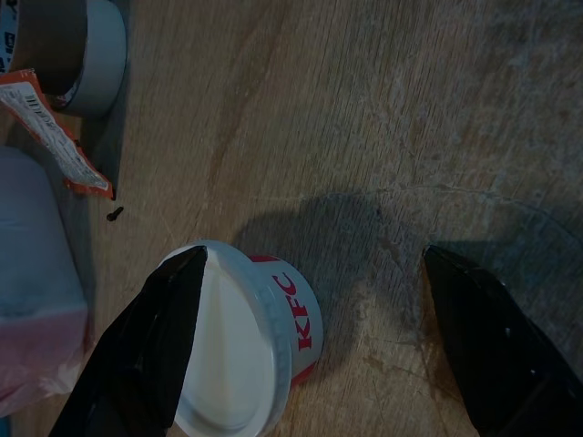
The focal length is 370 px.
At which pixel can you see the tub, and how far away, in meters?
[250,350], 0.103 meters

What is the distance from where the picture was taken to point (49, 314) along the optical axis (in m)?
0.219

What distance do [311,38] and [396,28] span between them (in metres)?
0.033

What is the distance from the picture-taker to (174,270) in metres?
0.089

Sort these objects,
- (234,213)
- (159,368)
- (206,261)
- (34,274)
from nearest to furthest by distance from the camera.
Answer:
(159,368) → (206,261) → (234,213) → (34,274)

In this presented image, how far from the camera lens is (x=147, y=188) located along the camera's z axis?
20.2 cm

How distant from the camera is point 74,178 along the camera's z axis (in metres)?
0.231

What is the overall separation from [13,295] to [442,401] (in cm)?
22.5

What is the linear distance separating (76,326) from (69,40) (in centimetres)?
16.8

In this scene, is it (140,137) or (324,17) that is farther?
(140,137)

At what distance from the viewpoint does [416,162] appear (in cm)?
11.1

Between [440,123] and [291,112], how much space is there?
0.057 meters

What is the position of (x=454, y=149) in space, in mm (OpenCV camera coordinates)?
(45, -20, 105)

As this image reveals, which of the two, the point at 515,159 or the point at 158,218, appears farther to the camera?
the point at 158,218

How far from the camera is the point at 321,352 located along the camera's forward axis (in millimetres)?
132

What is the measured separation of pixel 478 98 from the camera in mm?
101

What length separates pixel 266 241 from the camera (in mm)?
149

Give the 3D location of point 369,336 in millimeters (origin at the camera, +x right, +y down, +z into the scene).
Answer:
(24, 38, 120)
